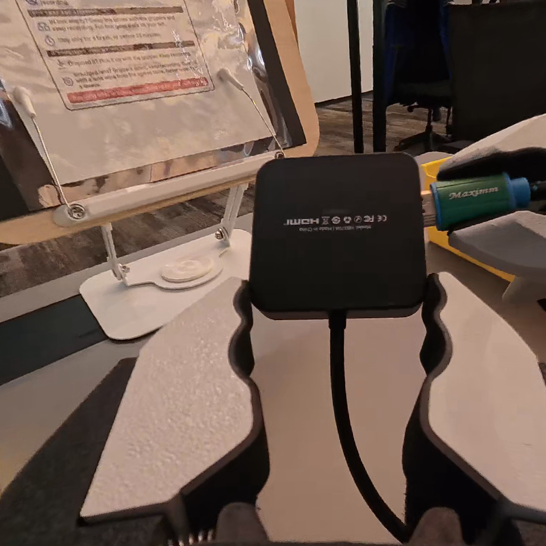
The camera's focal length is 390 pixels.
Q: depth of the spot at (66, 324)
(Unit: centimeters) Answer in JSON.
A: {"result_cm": 46}
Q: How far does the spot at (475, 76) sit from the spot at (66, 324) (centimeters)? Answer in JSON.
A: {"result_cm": 143}
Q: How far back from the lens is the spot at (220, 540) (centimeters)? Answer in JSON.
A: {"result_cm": 5}
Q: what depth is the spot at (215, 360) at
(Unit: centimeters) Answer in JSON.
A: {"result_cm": 9}
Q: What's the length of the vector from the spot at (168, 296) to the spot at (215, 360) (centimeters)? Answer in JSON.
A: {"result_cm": 40}
